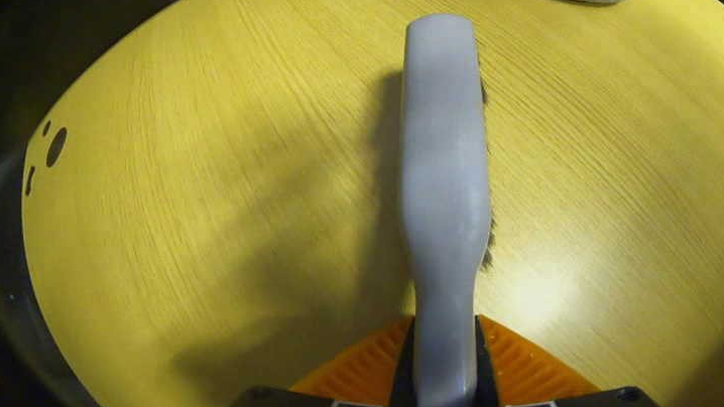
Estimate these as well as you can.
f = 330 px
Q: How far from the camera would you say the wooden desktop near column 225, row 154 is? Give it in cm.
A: 18.2 cm
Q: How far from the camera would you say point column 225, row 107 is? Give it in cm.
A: 19.3 cm
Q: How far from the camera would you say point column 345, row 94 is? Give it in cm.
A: 18.0 cm
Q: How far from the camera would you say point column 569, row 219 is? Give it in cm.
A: 13.7 cm
